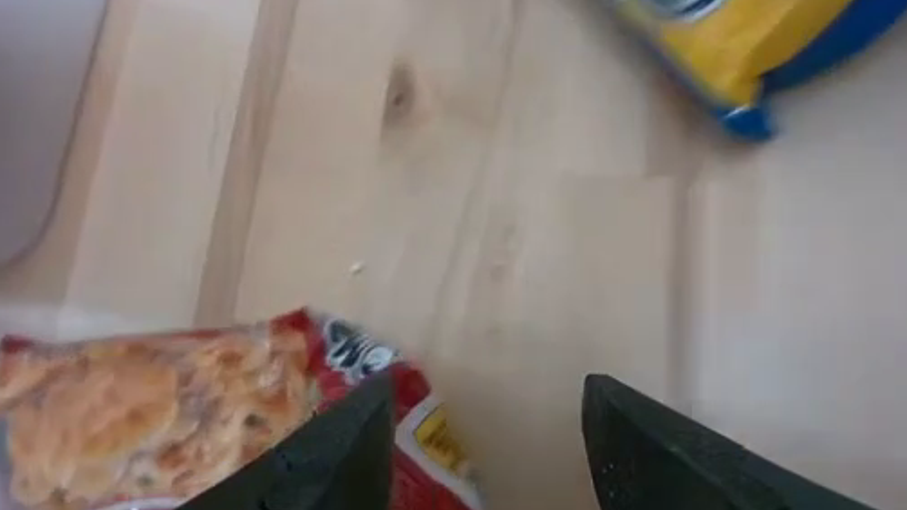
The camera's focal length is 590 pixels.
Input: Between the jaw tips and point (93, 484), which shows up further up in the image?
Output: The jaw tips
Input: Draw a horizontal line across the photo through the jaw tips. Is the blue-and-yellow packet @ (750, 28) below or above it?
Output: Above
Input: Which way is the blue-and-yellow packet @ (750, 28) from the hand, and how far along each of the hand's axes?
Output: Right: 4.8 centimetres, up: 6.5 centimetres and forward: 2.2 centimetres
